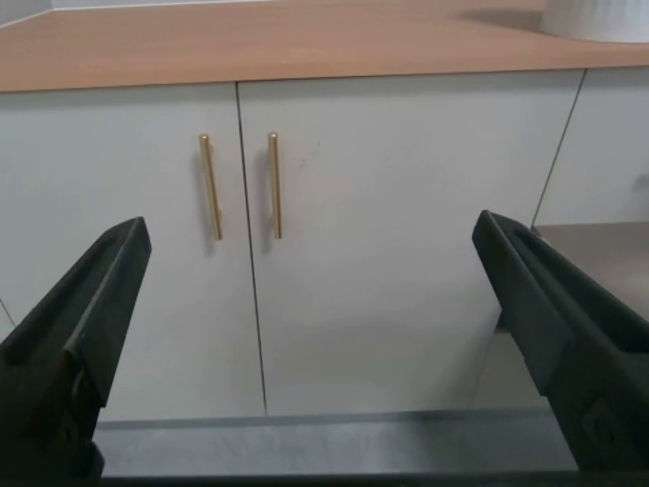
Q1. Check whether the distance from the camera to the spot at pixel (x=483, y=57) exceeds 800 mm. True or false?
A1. False.

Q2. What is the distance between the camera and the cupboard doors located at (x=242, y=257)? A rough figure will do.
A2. About 64 cm from the camera.

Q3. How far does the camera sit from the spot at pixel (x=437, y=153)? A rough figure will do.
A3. It's 57 cm away.

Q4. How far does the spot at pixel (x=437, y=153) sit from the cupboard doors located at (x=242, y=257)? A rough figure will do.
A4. Around 30 cm, point to point.

